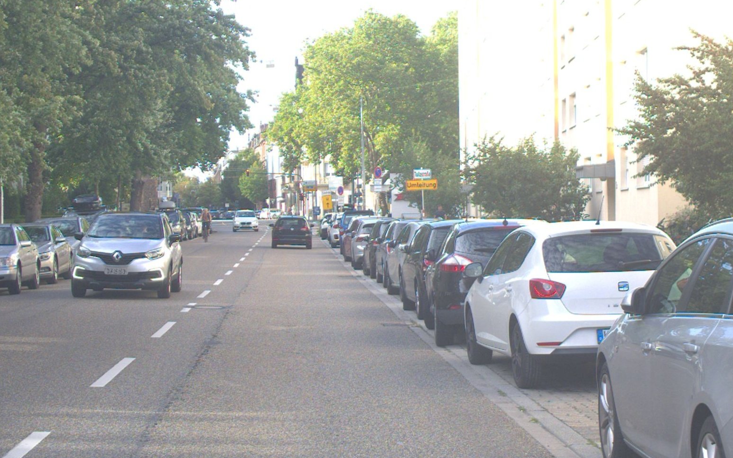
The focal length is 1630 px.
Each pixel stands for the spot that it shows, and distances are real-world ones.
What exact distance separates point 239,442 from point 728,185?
22.6 m

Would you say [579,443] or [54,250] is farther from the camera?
[54,250]

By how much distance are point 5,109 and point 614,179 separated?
81.0 ft

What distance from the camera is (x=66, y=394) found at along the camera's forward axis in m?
13.6

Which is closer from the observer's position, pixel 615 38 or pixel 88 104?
pixel 615 38

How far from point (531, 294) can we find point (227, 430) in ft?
12.2

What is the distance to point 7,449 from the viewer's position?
10340 millimetres

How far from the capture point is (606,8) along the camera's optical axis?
59.9 m

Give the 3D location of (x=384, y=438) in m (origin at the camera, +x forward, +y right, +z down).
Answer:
(11.06, 0.12, 1.42)

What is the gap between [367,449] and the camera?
10645mm

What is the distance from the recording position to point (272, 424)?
11832 mm

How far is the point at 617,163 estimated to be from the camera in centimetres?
5413

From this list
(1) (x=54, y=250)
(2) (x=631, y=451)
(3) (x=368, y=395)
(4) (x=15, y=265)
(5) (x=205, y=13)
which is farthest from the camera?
(5) (x=205, y=13)

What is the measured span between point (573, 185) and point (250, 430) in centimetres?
4748

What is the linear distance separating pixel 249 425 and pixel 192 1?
5647cm

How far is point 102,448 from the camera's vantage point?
1043 centimetres

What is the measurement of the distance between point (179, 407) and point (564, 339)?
3.30 metres

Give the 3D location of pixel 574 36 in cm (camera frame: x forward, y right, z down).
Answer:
(7121, 909, -838)

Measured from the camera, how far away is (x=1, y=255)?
1234 inches

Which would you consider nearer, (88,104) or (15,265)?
(15,265)

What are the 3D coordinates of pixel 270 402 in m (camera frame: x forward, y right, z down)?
(13.26, -0.79, 1.40)

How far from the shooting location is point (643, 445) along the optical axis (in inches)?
361

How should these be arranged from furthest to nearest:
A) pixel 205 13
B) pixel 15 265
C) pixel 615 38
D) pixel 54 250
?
1. pixel 205 13
2. pixel 615 38
3. pixel 54 250
4. pixel 15 265
